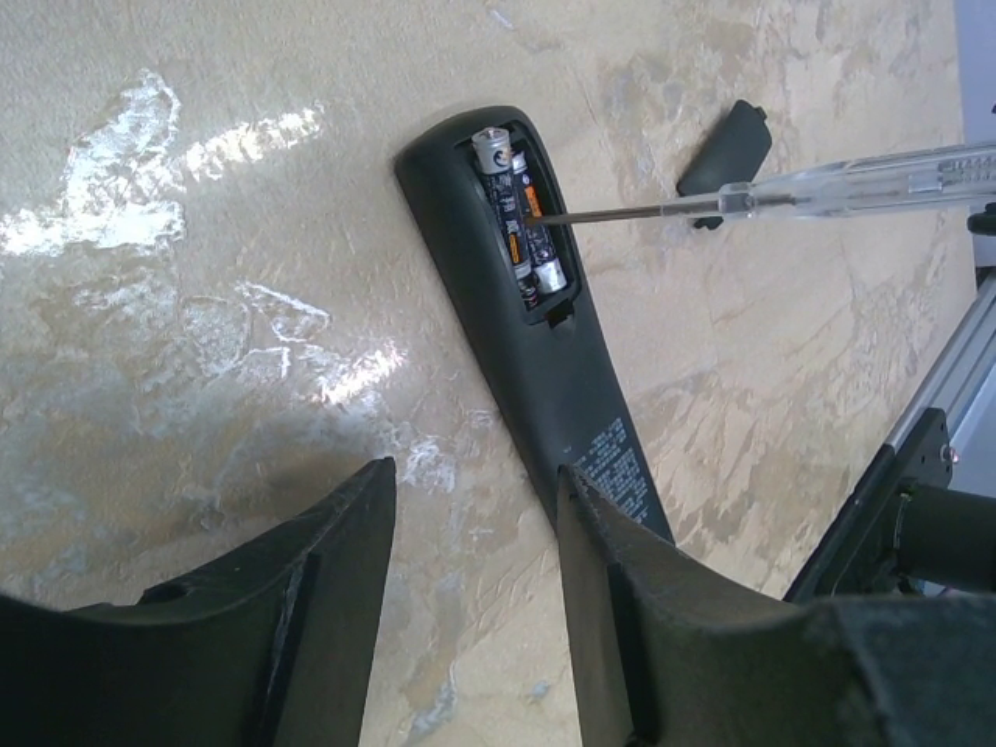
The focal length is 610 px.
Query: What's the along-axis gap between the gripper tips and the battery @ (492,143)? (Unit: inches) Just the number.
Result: 3.2
